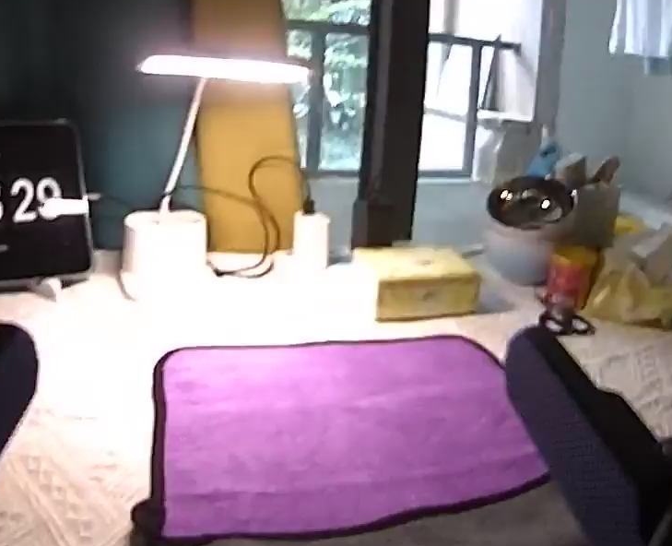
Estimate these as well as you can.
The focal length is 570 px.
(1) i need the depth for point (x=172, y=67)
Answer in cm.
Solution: 42.9
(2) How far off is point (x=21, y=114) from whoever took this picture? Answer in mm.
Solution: 550
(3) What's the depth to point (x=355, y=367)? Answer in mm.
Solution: 486
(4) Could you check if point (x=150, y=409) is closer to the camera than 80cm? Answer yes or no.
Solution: yes
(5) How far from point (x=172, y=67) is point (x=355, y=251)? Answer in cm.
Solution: 30.1
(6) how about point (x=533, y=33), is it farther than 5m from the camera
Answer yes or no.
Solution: no
